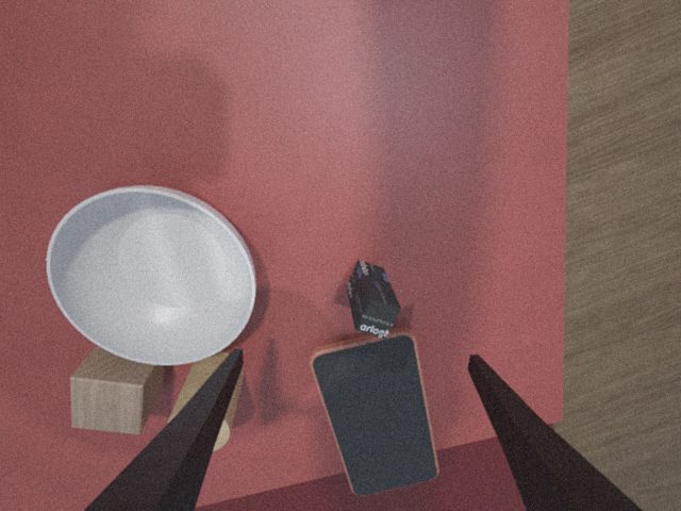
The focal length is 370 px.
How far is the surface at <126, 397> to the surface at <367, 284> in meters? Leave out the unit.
0.153
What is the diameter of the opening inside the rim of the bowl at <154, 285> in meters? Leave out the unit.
0.099
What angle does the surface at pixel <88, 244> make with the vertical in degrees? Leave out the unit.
46
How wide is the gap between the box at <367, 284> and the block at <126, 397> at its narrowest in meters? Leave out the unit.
0.126
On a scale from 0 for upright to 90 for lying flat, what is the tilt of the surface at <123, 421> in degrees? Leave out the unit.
90
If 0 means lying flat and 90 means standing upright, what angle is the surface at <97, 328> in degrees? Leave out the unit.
81
